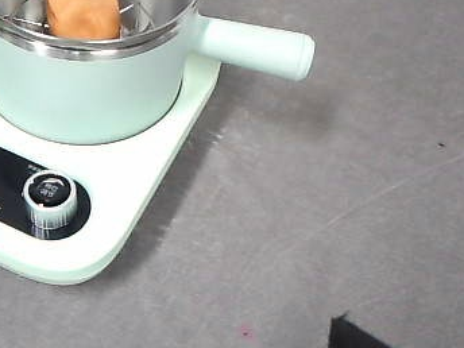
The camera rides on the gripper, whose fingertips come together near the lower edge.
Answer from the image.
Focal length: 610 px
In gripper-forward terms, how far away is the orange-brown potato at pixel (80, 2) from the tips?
Something like 31 centimetres.

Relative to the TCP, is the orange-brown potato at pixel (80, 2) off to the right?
no

